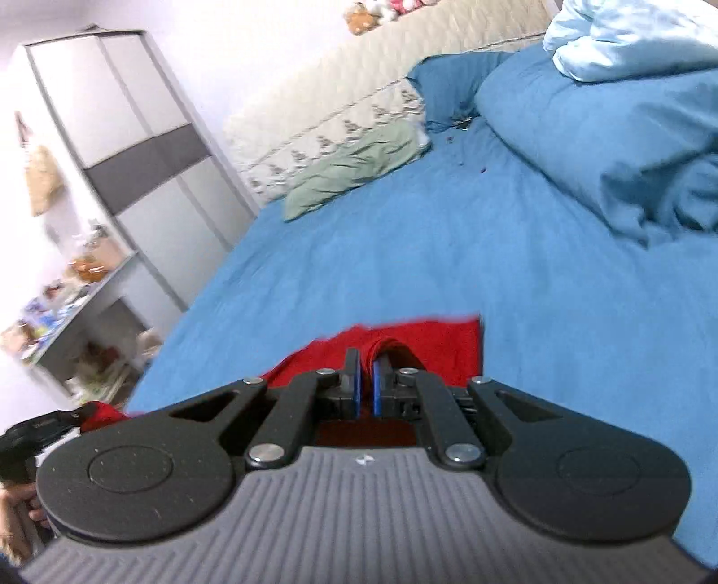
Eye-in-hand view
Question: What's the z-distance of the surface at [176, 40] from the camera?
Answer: 1.3 metres

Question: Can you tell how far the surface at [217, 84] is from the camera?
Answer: 1.4 metres

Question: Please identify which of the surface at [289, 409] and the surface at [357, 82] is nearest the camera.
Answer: the surface at [289, 409]

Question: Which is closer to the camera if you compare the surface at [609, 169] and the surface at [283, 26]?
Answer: the surface at [609, 169]

